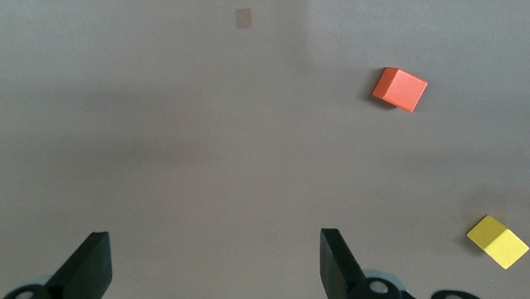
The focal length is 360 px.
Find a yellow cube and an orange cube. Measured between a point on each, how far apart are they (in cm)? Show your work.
Yellow cube: at (497, 241), depth ≈ 54.2 cm
Orange cube: at (398, 88), depth ≈ 51.3 cm
Difference across the image ≈ 28.7 cm
Depth difference = 54.2 - 51.3 = 2.9 cm
Distance = sqrt(difference across the image^2 + depth difference^2) = sqrt(28.7^2 + 2.9^2) = 28.8 cm
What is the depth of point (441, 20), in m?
0.541
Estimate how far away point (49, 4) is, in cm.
55.4
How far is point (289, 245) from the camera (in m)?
0.603
